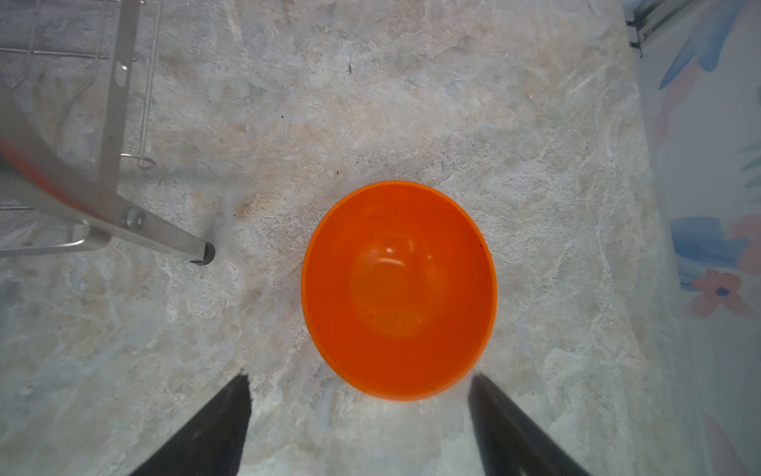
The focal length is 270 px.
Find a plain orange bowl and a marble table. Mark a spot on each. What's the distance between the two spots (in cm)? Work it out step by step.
Plain orange bowl: at (398, 289), depth: about 18.4 cm
Marble table: at (536, 123), depth: about 25.8 cm
Difference across the image: about 19.9 cm
Depth difference = 25.8 - 18.4 = 7.4 cm
Straight-line distance = sqrt(difference across the image^2 + depth difference^2) = sqrt(19.9^2 + 7.4^2) = 21.2 cm
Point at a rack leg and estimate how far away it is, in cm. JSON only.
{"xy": [201, 254], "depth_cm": 17.6}
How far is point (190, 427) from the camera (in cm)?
7.0
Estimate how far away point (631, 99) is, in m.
0.29
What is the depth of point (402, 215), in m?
0.18
